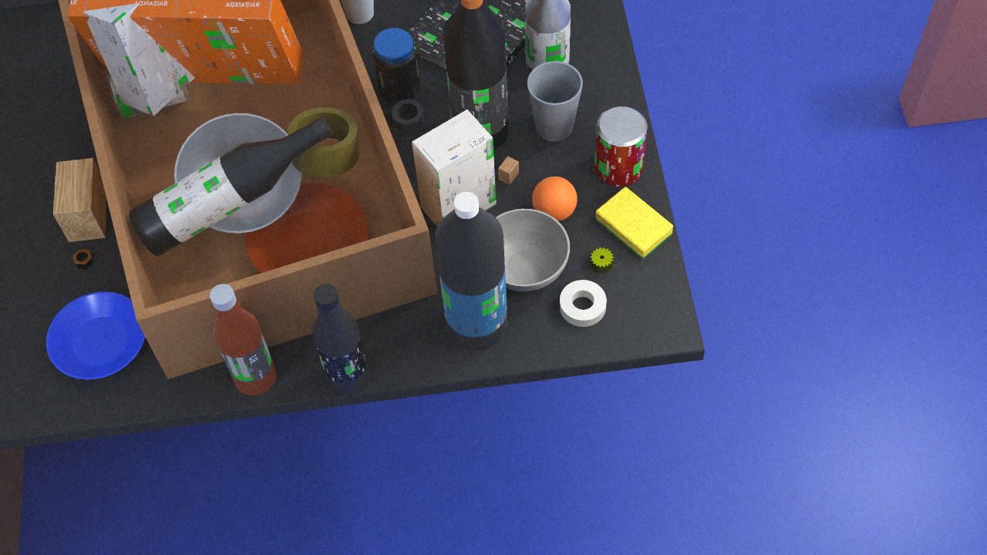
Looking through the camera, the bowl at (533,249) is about 1.98 metres away.
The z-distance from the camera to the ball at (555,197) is 1.96 metres.
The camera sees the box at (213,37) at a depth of 1.92 metres.
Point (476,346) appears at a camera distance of 1.89 metres.
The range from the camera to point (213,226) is 1.94 metres.
